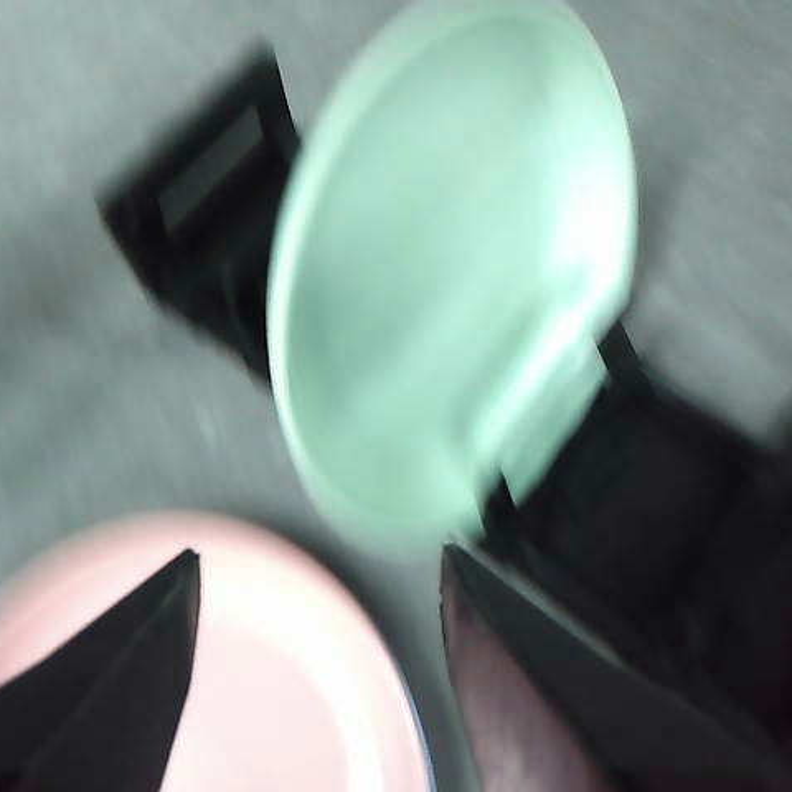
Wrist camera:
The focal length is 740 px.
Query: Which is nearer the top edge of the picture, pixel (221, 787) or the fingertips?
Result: the fingertips
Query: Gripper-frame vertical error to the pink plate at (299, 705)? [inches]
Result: down: 6.6 inches
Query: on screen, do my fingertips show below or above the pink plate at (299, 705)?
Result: above
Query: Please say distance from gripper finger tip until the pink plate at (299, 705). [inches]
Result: 8.8 inches
